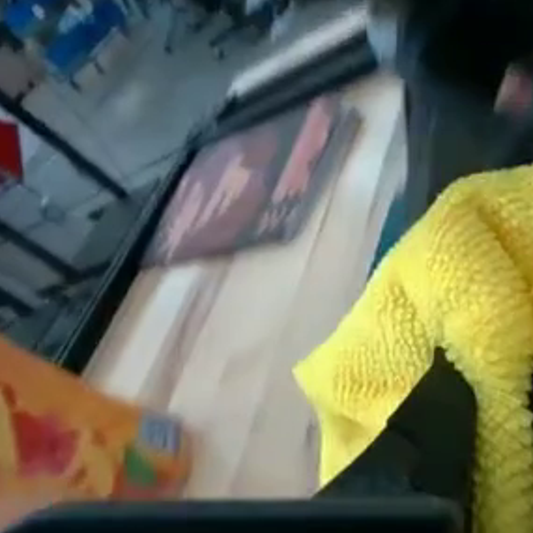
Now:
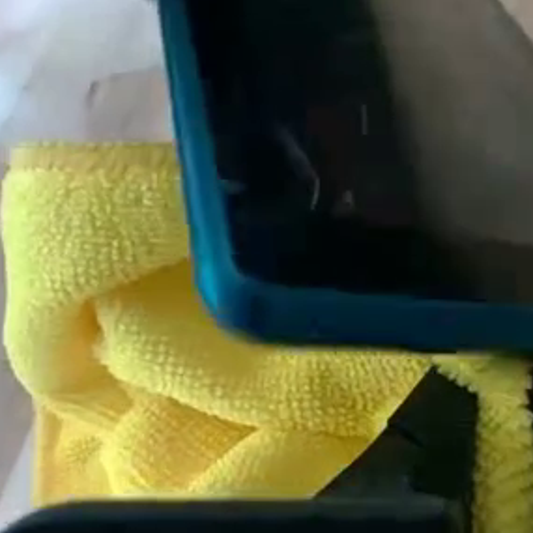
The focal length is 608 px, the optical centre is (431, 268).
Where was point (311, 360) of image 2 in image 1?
out of view
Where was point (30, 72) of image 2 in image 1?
[260, 400]
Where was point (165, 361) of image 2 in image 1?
out of view
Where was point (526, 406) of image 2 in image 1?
on the gripper
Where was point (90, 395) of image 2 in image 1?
out of view
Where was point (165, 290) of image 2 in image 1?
out of view
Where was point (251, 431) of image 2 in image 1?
out of view
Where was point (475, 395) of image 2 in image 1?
on the gripper
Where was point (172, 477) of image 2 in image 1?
out of view
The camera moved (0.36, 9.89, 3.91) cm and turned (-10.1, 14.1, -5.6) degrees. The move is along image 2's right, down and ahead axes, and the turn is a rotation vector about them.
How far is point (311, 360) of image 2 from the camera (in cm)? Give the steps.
Match in image 1: out of view, so can't triangulate
Estimated depth ≈ 11.9 cm
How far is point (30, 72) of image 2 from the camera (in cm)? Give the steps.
Match in image 1: (260, 400)
Lens distortion: too large to triangulate
Estimated depth ≈ 29.2 cm
